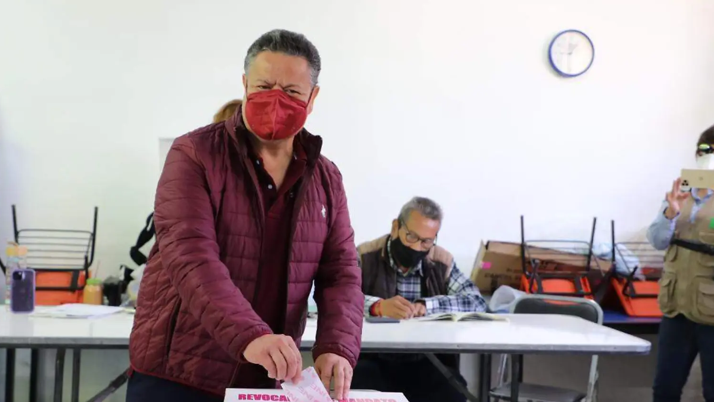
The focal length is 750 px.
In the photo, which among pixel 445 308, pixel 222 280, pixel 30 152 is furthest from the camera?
pixel 30 152

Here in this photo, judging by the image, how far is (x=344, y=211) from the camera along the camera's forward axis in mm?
1641

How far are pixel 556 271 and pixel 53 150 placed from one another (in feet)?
9.76

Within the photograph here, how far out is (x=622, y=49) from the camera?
191 inches

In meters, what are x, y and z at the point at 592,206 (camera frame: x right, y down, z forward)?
(1.50, 0.04, 4.79)

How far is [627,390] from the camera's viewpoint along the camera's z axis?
4751 mm

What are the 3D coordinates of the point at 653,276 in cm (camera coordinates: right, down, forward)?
(176, 45, 443)

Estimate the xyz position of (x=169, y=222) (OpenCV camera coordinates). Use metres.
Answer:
(-0.35, 0.04, 1.40)

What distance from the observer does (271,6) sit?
4474mm

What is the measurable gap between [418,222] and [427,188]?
1522mm

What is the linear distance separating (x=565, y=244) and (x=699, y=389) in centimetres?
133

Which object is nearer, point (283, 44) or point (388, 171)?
point (283, 44)

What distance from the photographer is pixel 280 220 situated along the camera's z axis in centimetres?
149

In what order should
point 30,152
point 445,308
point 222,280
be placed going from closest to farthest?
point 222,280 → point 445,308 → point 30,152

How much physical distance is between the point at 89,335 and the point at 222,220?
1269 mm

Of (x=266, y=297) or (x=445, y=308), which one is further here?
(x=445, y=308)

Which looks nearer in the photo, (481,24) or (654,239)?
(654,239)

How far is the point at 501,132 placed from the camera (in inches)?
186

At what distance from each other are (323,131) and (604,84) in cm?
186

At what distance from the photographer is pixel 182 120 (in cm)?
441

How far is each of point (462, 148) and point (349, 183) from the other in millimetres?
751

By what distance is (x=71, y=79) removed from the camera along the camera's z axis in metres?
4.29

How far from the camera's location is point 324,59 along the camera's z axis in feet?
14.8
